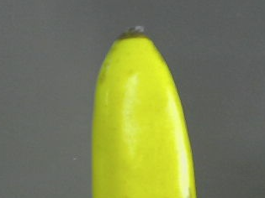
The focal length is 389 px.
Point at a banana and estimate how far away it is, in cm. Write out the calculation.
Location: (145, 193)
Opposite edges: (92, 179), (194, 178)
Apparent size = sqrt((194 - 92)^2 + (179 - 178)^2) = 102 px
True size: about 3.6 cm
Depth = focal length * true size / apparent size = 389 * 3.6 / 102 = 13.7 cm
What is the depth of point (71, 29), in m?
0.42
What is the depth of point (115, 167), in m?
0.13
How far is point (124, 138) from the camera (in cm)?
13.4
